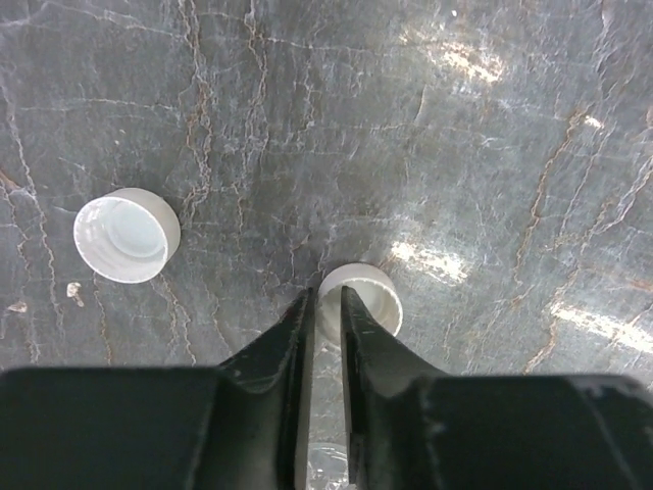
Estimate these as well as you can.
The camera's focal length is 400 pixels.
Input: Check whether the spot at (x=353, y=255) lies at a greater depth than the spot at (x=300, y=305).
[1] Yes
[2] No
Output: 1
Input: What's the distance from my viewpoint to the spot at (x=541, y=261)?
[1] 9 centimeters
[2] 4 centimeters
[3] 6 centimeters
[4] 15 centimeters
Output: 4
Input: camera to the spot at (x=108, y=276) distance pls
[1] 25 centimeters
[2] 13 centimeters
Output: 2
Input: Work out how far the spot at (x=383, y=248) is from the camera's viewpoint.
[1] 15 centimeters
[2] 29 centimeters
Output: 1
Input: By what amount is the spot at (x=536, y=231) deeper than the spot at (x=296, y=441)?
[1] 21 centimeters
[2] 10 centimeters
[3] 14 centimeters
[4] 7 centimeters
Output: 4
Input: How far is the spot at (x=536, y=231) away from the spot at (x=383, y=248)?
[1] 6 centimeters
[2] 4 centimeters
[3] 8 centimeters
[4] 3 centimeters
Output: 1
